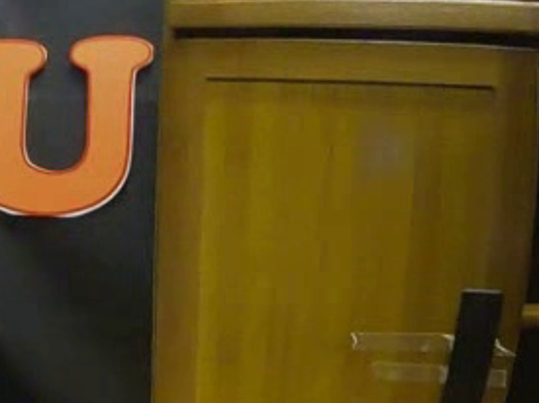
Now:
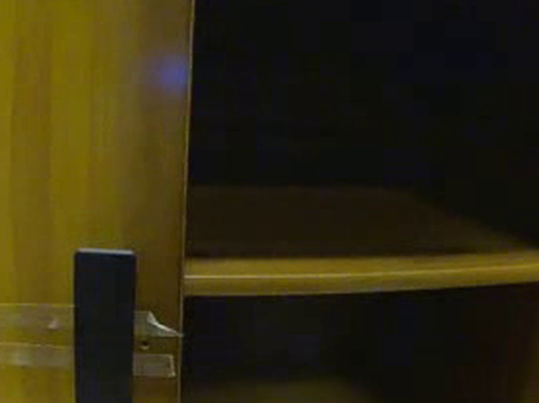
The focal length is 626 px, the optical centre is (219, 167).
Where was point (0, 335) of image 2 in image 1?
[383, 357]
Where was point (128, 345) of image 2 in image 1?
[487, 362]
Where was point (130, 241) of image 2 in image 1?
[495, 286]
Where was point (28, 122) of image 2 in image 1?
[426, 201]
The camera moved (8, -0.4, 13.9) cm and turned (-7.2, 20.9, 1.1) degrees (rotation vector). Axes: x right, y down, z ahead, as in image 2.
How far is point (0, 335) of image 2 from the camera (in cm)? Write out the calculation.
Match in image 1: (383, 357)
Lens distortion: too large to triangulate
Depth by eye: about 32.3 cm
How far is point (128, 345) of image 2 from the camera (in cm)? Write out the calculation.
Match in image 1: (487, 362)
Lens distortion: too large to triangulate
Depth by eye: about 32.7 cm
